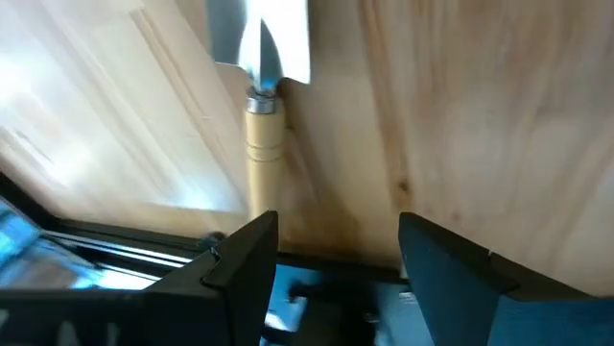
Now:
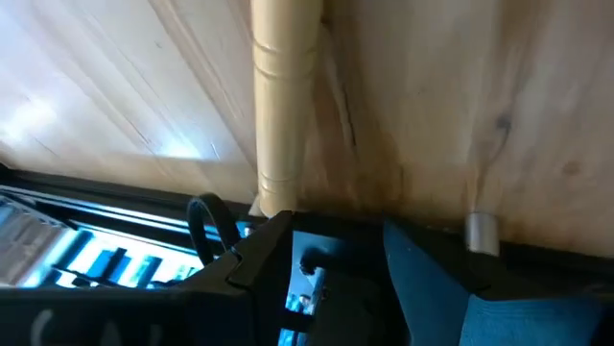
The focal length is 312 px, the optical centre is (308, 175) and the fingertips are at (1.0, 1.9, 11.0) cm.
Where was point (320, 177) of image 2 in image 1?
[298, 222]
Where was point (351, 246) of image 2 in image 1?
[329, 278]
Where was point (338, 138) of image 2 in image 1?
[307, 194]
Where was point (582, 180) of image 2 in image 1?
[465, 225]
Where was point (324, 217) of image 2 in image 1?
[305, 257]
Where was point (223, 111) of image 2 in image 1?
[230, 177]
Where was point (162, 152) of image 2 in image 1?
[184, 204]
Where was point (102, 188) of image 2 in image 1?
[131, 234]
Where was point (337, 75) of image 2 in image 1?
[301, 154]
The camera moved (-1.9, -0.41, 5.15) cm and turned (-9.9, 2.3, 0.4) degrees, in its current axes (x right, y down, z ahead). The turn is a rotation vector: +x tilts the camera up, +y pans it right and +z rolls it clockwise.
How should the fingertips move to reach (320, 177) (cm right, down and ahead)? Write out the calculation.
In image 1: (298, 222)
Lens distortion: small
Without the rotation = (298, 222) rotated by (9.9, -2.3, -0.4) degrees = (286, 168)
Shift in x = 286 - 320 = -34 px
Pixels from centre = 286 - 308 = -22 px
Depth = (focal length × move right - pixels from centre × move ahead) / shift = (312 × (-1.9) - (-22) × 5.15) / (-34) = (-592.8 - (-113.3)) / (-34) = -479.5 / (-34) = 14.1 cm
Right of the camera = (x - centre x) × depth / focal length = (320 - 308) × 14.1 / 312 = 0.5 cm
Down from the camera = (y - centre y) × depth / focal length = (177 - 175) × 14.1 / 312 = 0.1 cm
From the fingertips = (right, down, depth) - fingertips = (0.5, 0.1, 14.1) - (1.0, 1.9, 11.0) = (-0.5, -1.8, 3.1) cm
Between the fingers? no
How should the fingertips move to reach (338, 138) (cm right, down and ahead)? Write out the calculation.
In image 1: (307, 194)
Lens distortion: small
Without the rotation = (307, 194) rotated by (9.9, -2.3, -0.4) degrees = (294, 140)
Shift in x = 294 - 338 = -44 px
Pixels from centre = 294 - 308 = -14 px
Depth = (focal length × move right - pixels from centre × move ahead) / shift = (312 × (-1.9) - (-14) × 5.15) / (-44) = (-592.8 - (-72.1)) / (-44) = -520.7 / (-44) = 11.8 cm
Right of the camera = (x - centre x) × depth / focal length = (338 - 308) × 11.8 / 312 = 1.1 cm
Down from the camera = (y - centre y) × depth / focal length = (138 - 175) × 11.8 / 312 = -1.4 cm
From the fingertips = (right, down, depth) - fingertips = (1.1, -1.4, 11.8) - (1.0, 1.9, 11.0) = (0.1, -3.3, 0.8) cm
Between the fingers? no
